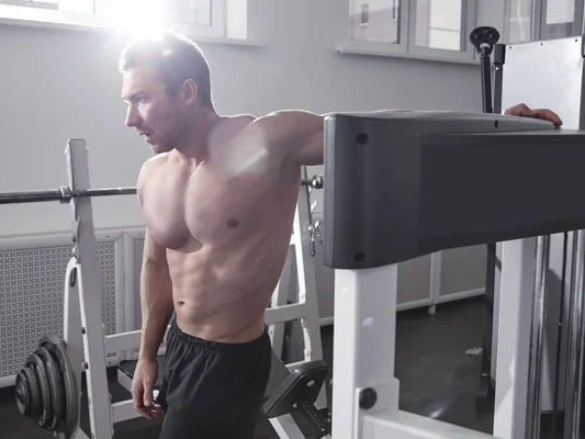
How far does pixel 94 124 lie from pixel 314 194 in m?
1.30

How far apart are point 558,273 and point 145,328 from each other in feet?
5.25

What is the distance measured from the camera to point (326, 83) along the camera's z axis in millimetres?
3517

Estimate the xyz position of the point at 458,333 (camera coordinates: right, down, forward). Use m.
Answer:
(0.90, 0.62, 3.58)

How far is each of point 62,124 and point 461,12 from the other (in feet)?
9.46

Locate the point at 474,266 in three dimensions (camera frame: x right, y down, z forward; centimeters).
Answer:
(117, 30, 421)

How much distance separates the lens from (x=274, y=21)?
327 centimetres

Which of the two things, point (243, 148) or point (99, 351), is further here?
point (99, 351)

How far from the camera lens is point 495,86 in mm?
2588

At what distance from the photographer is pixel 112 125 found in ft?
9.35

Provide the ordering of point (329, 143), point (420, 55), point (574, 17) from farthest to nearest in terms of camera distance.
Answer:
point (574, 17) → point (420, 55) → point (329, 143)

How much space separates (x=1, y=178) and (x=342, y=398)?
2.39 metres

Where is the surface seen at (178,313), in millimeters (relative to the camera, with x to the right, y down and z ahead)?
(-256, 210, 1463)

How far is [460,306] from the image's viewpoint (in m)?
4.11

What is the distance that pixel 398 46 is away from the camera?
3959mm

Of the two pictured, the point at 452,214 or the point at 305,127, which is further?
the point at 305,127

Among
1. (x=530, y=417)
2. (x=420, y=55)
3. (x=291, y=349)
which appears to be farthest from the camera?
(x=420, y=55)

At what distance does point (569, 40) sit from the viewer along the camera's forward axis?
7.39 ft

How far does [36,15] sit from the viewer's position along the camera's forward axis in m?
2.73

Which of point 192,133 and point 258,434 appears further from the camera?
point 258,434

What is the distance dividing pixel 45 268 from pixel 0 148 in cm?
51

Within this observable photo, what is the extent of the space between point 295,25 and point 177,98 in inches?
84.6

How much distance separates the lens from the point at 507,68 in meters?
2.48
